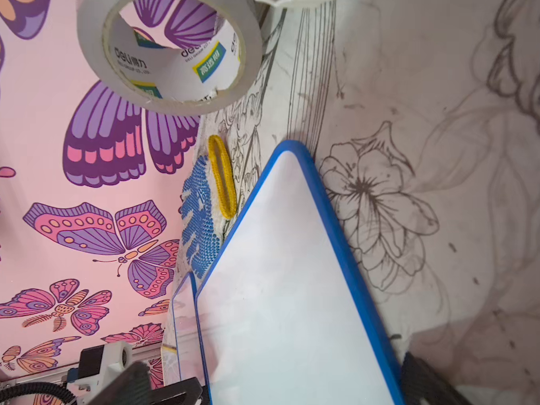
Question: Determine whether the gripper is lined up with the blue-edged whiteboard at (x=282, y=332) to a tolerance of 20mm. (yes/no)
Answer: No.

Question: How far in front of the end effector tip, along its axis, is the blue-edged whiteboard? In millimeters, please. Roughly is fine.
Answer: About 64mm.

